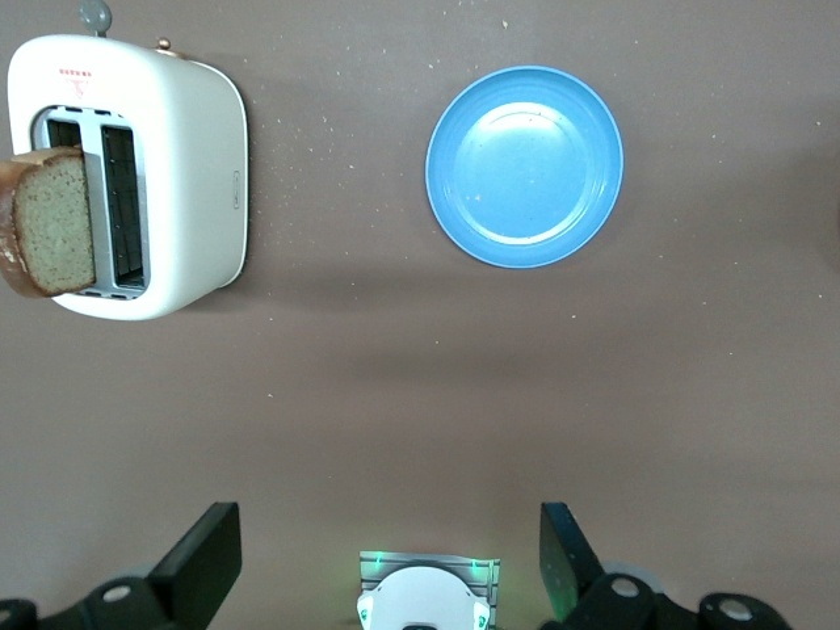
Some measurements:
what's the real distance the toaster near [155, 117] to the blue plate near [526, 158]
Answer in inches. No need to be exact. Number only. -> 13
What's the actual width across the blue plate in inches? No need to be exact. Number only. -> 8
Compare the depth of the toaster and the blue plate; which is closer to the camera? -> toaster
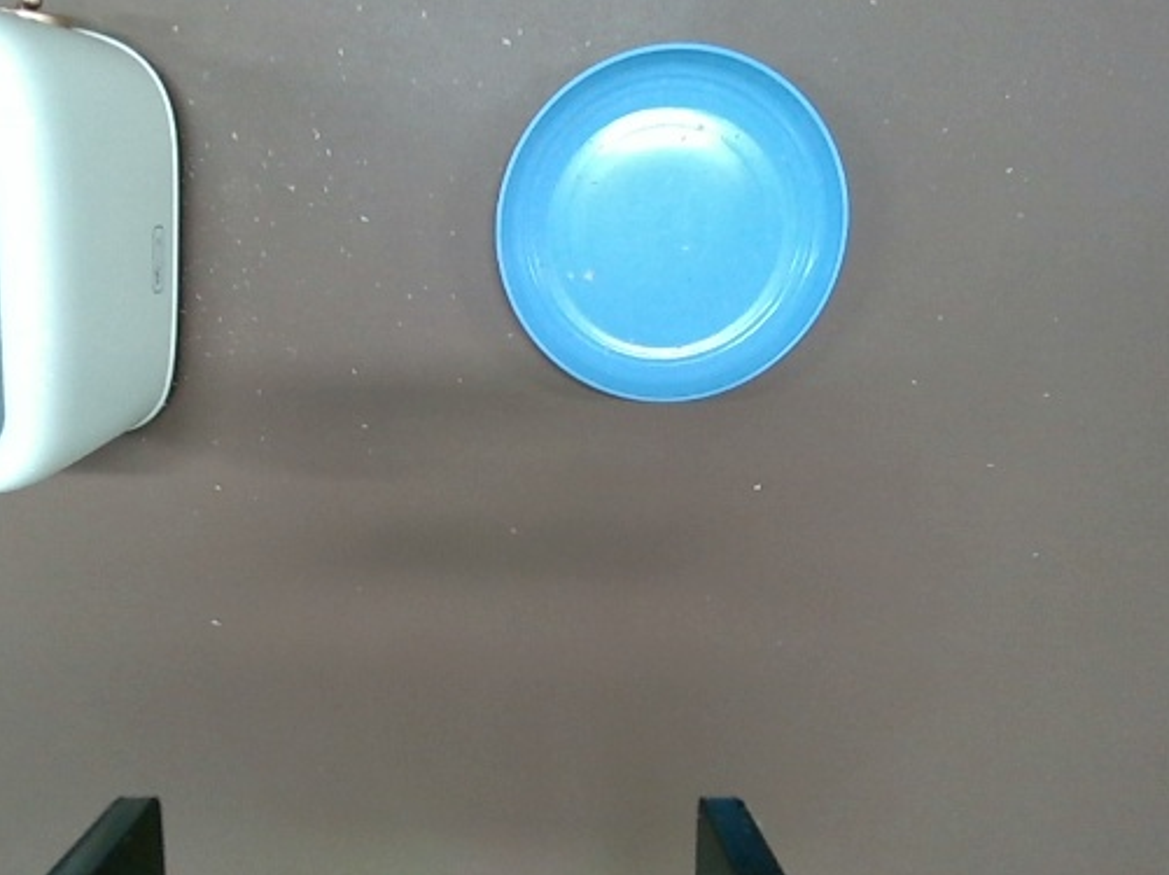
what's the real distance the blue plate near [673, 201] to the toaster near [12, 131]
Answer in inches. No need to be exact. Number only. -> 13
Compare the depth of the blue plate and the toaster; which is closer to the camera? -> toaster
